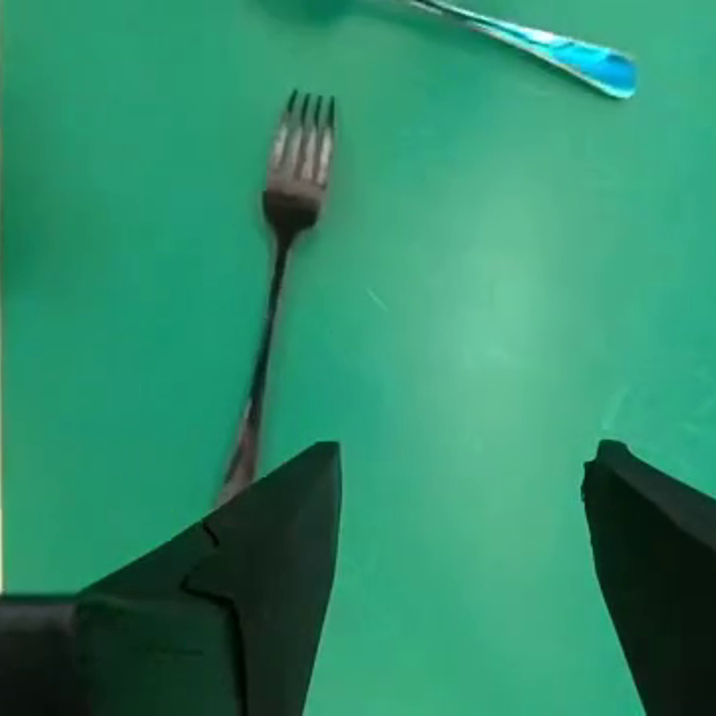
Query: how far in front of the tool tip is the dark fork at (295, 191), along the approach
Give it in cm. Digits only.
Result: 18.5
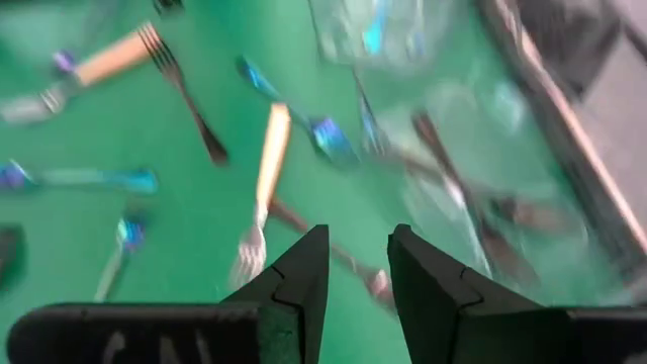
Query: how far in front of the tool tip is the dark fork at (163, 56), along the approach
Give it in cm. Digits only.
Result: 36.3
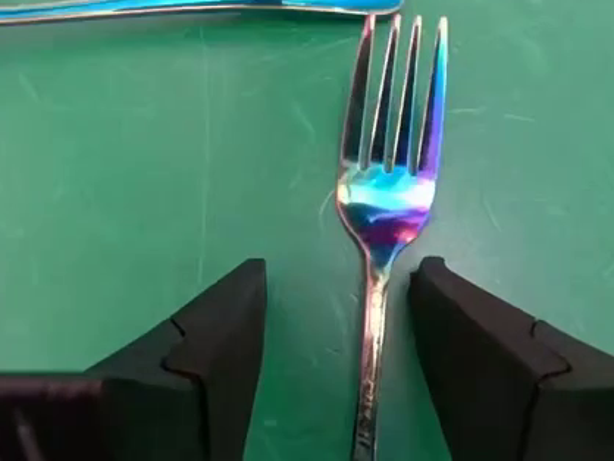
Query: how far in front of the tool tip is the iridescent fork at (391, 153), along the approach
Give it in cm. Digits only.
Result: 1.7
